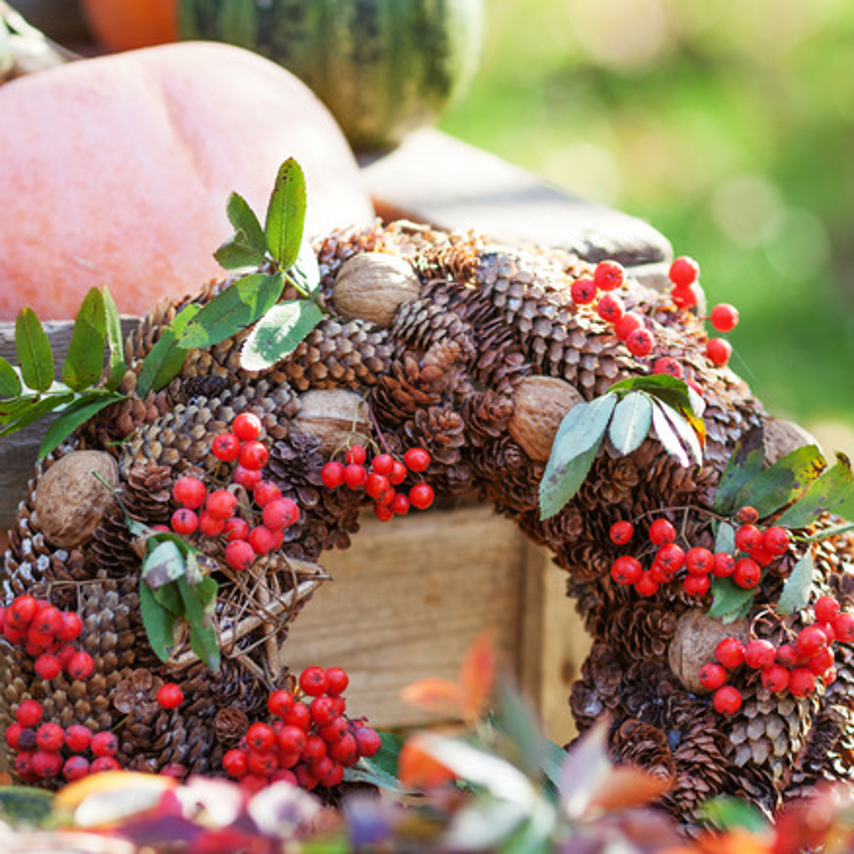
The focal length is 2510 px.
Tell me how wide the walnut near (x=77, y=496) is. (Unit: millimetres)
27 millimetres wide.
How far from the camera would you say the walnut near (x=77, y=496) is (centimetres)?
91.8 centimetres, roughly.
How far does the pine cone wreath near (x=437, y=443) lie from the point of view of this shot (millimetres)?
I'd say 931 millimetres.
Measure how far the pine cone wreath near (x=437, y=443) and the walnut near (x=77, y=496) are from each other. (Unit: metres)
Just about 0.135 metres.
